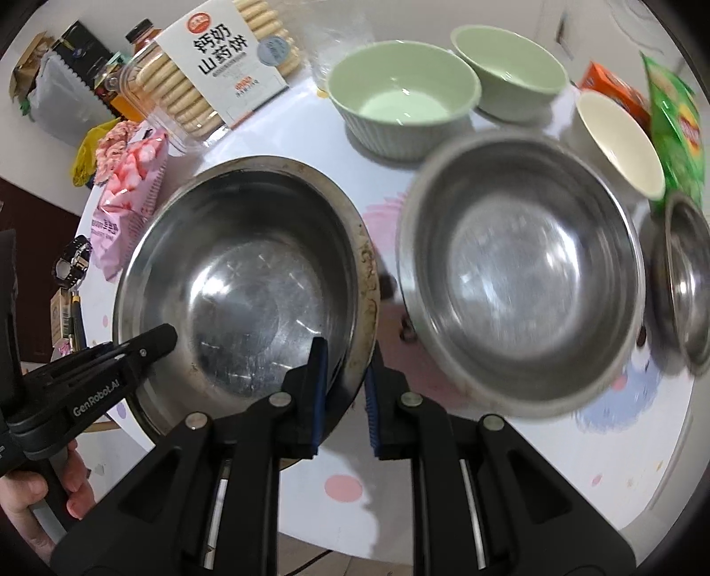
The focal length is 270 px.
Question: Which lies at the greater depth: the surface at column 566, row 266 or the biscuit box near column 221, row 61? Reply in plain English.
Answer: That's the biscuit box near column 221, row 61.

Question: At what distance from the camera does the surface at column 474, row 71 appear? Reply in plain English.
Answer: Approximately 14.7cm.

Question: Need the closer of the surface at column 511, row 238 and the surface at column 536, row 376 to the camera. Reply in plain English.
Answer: It's the surface at column 536, row 376.

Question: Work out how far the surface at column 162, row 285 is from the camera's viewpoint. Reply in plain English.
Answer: 17.4cm from the camera.

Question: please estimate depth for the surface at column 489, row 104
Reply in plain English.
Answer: It's 18.3cm away.

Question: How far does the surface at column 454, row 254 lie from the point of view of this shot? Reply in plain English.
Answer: I'd estimate 18.5cm.

